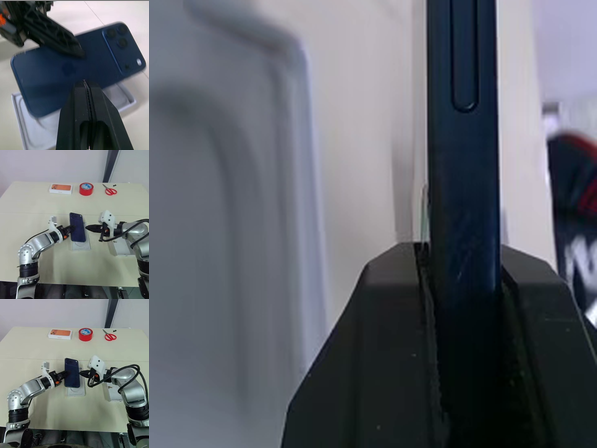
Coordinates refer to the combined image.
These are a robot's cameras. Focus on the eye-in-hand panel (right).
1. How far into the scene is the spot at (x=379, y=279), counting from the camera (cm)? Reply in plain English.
Measured from the camera, the spot at (x=379, y=279) is 8.2 cm away.
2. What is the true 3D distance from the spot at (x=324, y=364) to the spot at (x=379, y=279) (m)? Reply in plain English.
The estimated distance from the spot at (x=379, y=279) to the spot at (x=324, y=364) is 0.016 m.
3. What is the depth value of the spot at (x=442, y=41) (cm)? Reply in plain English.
The spot at (x=442, y=41) has a depth from the camera of 7.6 cm.
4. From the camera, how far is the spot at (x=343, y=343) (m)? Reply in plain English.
The spot at (x=343, y=343) sits 0.071 m from the camera.
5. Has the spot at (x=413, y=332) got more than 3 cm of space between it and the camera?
Yes
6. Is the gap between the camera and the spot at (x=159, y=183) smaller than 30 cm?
Yes
